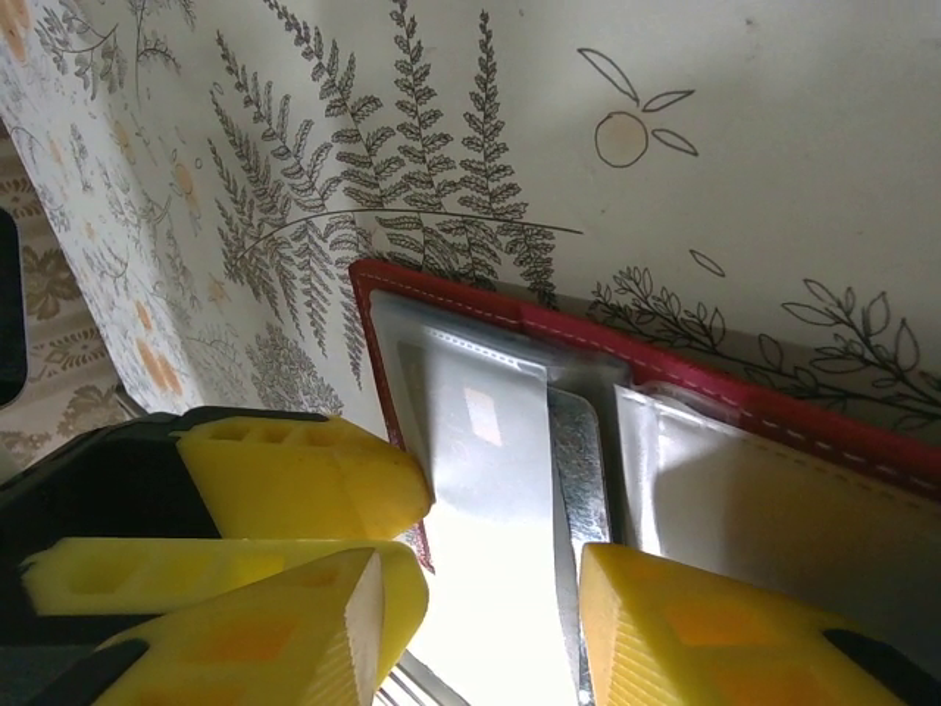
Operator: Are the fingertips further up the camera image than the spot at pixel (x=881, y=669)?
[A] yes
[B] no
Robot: [A]
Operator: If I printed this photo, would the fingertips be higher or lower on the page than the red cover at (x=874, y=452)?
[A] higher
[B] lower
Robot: [B]
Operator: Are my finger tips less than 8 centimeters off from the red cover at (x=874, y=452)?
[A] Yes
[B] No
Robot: [A]
